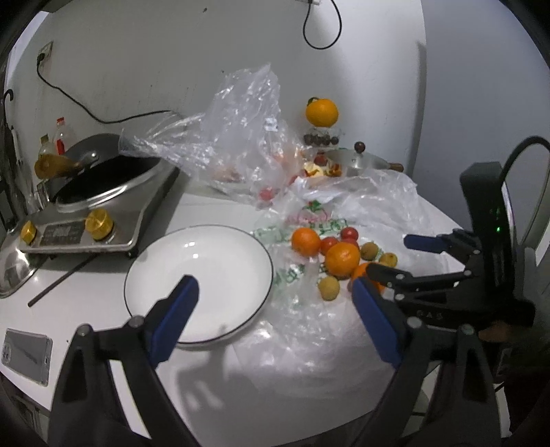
How far from the camera would you say the spot at pixel (x=321, y=294) is (centimeters)? Answer: 22.2
In this picture, how far from the camera is the spot at pixel (x=401, y=355) (centimeters)? Answer: 5.4
Given the spot at pixel (x=267, y=327) and the spot at pixel (x=394, y=132), return the one closer to the camera. Answer: spot at pixel (x=267, y=327)
